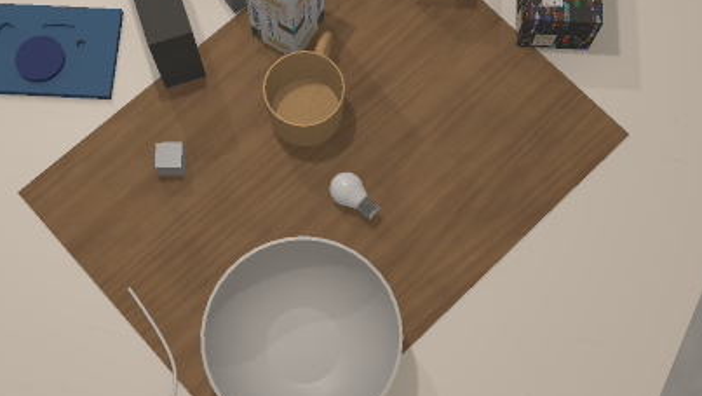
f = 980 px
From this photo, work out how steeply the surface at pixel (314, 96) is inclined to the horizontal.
0°.
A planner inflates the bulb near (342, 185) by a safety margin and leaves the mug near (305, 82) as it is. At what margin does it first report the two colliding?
4.0 cm.
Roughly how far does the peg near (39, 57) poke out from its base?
0.6 cm.
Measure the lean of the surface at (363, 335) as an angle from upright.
52°.
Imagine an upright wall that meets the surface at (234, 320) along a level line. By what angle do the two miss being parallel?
40°.
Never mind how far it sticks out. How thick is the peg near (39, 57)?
4.9 cm.
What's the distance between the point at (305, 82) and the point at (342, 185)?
12.5 cm.
